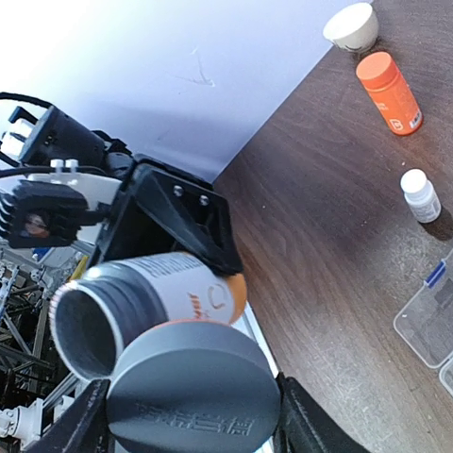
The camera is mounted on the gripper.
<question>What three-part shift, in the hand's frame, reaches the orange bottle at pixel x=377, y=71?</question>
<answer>right 21.9 cm / up 13.0 cm / forward 28.5 cm</answer>
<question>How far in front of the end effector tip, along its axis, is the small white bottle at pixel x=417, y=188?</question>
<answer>18.6 cm</answer>
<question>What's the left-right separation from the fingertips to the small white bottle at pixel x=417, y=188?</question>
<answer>right 22.0 cm</answer>
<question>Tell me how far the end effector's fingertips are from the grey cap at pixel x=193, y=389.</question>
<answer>2.1 cm</answer>
